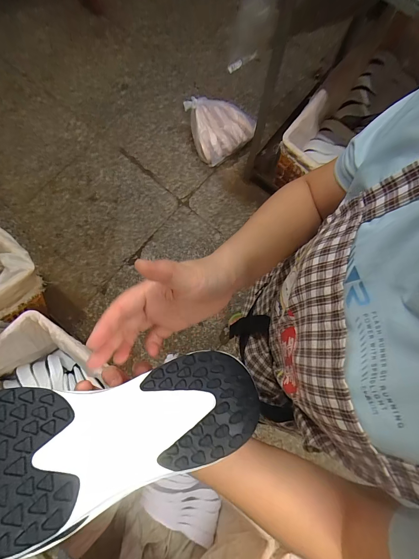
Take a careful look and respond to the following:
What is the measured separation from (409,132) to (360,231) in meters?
0.08

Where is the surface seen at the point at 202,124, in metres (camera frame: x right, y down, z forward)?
(-0.034, -0.738, 1.346)

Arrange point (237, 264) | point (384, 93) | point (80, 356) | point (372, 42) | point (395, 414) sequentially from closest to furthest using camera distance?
1. point (395, 414)
2. point (237, 264)
3. point (80, 356)
4. point (372, 42)
5. point (384, 93)

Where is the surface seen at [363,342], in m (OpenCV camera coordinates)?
(0.124, 0.051, 0.227)

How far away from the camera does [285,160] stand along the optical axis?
1.07 metres

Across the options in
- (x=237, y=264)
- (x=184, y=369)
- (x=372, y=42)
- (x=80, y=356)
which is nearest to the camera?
(x=184, y=369)

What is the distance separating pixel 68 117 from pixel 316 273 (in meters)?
1.66

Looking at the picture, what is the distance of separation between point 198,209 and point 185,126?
49.4 cm

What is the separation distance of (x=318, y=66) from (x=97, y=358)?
2.01m

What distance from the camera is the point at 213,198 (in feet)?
4.86

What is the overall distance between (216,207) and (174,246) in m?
0.30

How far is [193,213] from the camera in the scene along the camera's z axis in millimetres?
1459

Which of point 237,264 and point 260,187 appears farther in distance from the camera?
point 260,187

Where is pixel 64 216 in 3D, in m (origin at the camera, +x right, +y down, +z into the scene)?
(-0.725, -0.314, 1.413)

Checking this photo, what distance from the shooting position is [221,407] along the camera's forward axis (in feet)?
0.80

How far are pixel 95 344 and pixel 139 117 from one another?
156.3 centimetres

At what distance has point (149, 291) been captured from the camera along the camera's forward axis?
0.806 ft

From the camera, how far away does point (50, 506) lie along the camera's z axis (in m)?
0.20

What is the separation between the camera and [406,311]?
0.683ft

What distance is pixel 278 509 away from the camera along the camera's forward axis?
283 millimetres

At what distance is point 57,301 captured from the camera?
1289 mm

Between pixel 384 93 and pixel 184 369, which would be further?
pixel 384 93

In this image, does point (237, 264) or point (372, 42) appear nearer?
point (237, 264)
